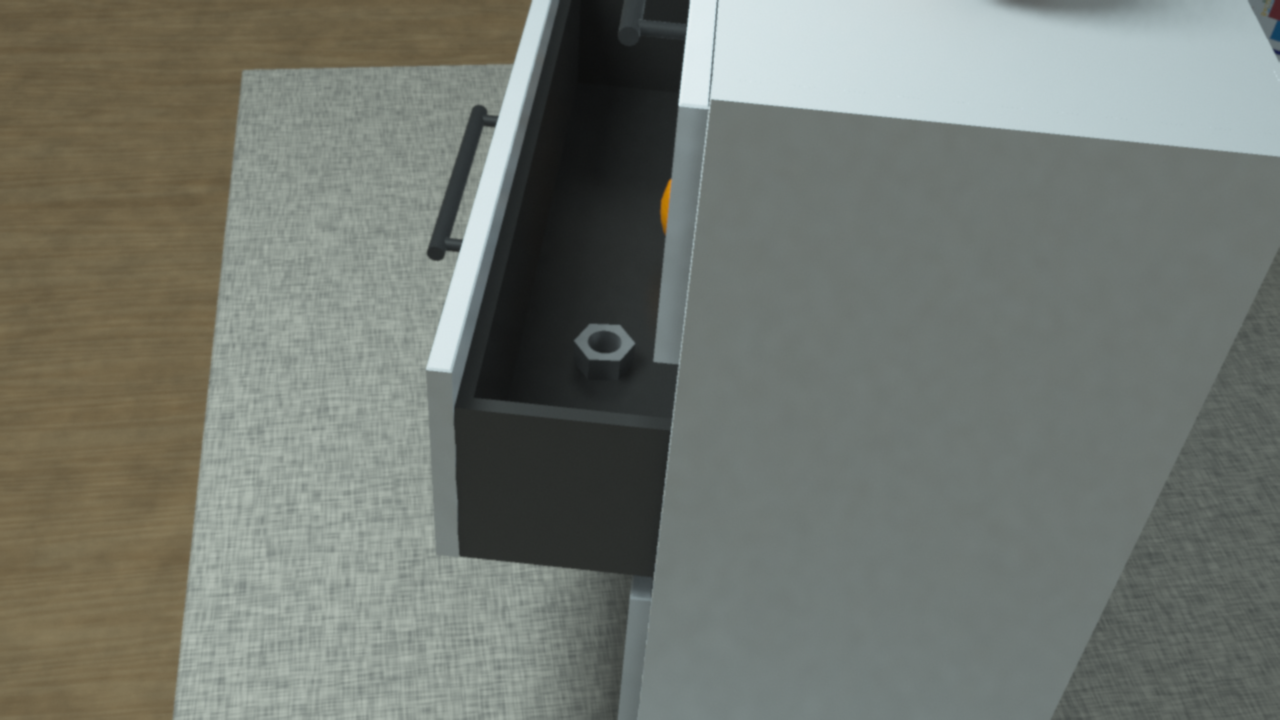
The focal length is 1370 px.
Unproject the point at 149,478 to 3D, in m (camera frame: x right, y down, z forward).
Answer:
(-0.739, 0.179, 2.066)

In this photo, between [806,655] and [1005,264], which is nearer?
[1005,264]

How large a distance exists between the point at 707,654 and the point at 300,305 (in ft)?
1.780

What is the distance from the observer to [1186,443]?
3.519 feet

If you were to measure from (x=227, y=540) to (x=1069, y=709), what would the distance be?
572mm

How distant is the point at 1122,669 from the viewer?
35.84 inches

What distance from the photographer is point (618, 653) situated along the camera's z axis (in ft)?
2.930

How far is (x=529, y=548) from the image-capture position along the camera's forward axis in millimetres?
719

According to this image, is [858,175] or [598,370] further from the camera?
[598,370]

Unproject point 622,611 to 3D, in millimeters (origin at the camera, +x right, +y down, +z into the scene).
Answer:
(-12, 168, 918)

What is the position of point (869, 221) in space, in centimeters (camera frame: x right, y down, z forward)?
(8.9, -5.4, 53.0)

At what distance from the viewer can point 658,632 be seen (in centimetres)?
71.9

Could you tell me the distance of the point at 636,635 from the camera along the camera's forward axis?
0.759 metres

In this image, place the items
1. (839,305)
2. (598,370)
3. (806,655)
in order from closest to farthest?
1. (839,305)
2. (806,655)
3. (598,370)

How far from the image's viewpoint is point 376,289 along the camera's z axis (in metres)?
1.143

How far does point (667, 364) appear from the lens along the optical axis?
845 millimetres

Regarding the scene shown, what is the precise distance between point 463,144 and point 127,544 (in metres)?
1.321

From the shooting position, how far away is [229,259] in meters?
1.159

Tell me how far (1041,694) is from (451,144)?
2.614 ft

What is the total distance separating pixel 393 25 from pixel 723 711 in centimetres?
258.8

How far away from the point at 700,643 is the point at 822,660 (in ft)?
0.214

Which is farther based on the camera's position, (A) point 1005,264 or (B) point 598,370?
(B) point 598,370

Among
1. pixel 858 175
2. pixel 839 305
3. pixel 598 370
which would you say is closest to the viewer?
pixel 858 175
